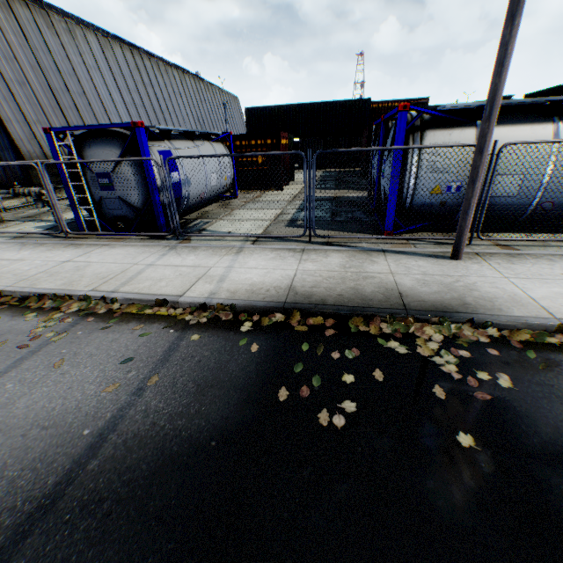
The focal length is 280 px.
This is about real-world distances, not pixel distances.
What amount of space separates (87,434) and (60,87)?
1029 inches

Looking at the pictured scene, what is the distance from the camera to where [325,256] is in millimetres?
6375

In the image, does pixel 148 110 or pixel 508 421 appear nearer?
pixel 508 421

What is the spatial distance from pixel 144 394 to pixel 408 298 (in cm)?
395

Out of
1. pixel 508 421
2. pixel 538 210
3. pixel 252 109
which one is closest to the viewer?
pixel 508 421

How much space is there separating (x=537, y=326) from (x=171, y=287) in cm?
573

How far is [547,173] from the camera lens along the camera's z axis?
6375 millimetres

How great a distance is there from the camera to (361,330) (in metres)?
4.10

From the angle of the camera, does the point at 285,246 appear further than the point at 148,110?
No

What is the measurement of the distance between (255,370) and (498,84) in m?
5.83

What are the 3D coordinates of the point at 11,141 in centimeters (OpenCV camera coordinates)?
(-1589, -827, 1659)

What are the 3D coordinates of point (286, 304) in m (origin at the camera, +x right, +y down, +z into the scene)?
(0.08, 0.37, 4.50)

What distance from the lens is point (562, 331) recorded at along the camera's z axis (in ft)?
12.3

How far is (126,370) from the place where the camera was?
357 cm

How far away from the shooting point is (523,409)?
111 inches

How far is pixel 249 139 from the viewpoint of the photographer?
15.5m

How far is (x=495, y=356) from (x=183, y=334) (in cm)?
421

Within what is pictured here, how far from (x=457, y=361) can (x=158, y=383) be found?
3.62m

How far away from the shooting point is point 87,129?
25.0ft

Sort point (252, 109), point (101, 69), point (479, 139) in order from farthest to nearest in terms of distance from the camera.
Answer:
point (252, 109) → point (101, 69) → point (479, 139)

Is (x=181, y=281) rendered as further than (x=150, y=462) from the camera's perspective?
Yes

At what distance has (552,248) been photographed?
6223mm

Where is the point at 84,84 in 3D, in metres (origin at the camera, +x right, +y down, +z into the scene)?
(-15.01, -15.01, 21.48)
